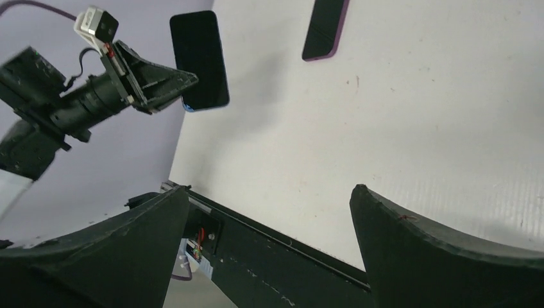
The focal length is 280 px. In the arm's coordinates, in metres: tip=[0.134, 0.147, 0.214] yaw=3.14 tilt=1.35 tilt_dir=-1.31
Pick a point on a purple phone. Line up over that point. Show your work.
Purple phone: pixel (326, 29)
Where the gripper would land: (427, 218)
Gap right in the picture ≈ -0.090 m
Gap up in the picture ≈ 0.300 m
Picture right, in the arm's axes = (cos(yaw), sin(yaw)) = (cos(3.14), sin(3.14)) = (-1.000, 0.002)
Picture up, in the arm's axes = (-sin(yaw), cos(yaw)) = (-0.002, -1.000)
Move = gap right × picture right + gap up × picture up = -0.090 × (-1.000, 0.002) + 0.300 × (-0.002, -1.000) = (0.089, -0.300) m
New position = tip + move = (0.134, 0.147) + (0.089, -0.300) = (0.223, -0.153) m
Length of the move = √(0.089² + (-0.300)²) = 0.313 m
Lined up to begin with (within 0.02 m)? 0.313 ≥ 0.02, so no
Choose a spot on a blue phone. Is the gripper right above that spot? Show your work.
Blue phone: pixel (199, 61)
Where the gripper would land: (427, 218)
Gap right in the picture ≈ -0.213 m
Gap up in the picture ≈ 0.237 m
Picture right, in the arm's axes = (cos(yaw), sin(yaw)) = (cos(3.14), sin(3.14)) = (-1.000, 0.002)
Picture up, in the arm's axes = (-sin(yaw), cos(yaw)) = (-0.002, -1.000)
Move = gap right × picture right + gap up × picture up = -0.213 × (-1.000, 0.002) + 0.237 × (-0.002, -1.000) = (0.213, -0.237) m
New position = tip + move = (0.134, 0.147) + (0.213, -0.237) = (0.347, -0.090) m
Length of the move = √(0.213² + (-0.237)²) = 0.319 m
Lined up (within 0.02 m)? 0.319 ≥ 0.02, so no
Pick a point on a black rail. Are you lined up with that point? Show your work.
Black rail: pixel (275, 247)
Where the gripper would land: (427, 218)
Gap right in the picture ≈ -0.228 m
Gap up in the picture ≈ -0.021 m
Picture right, in the arm's axes = (cos(yaw), sin(yaw)) = (cos(3.14), sin(3.14)) = (-1.000, 0.002)
Picture up, in the arm's axes = (-sin(yaw), cos(yaw)) = (-0.002, -1.000)
Move = gap right × picture right + gap up × picture up = -0.228 × (-1.000, 0.002) + (-0.021) × (-0.002, -1.000) = (0.228, 0.021) m
New position = tip + move = (0.134, 0.147) + (0.228, 0.021) = (0.362, 0.168) m
Length of the move = √(0.228² + 0.021²) = 0.229 m
Lined up (within 0.02 m)? 0.229 ≥ 0.02, so no
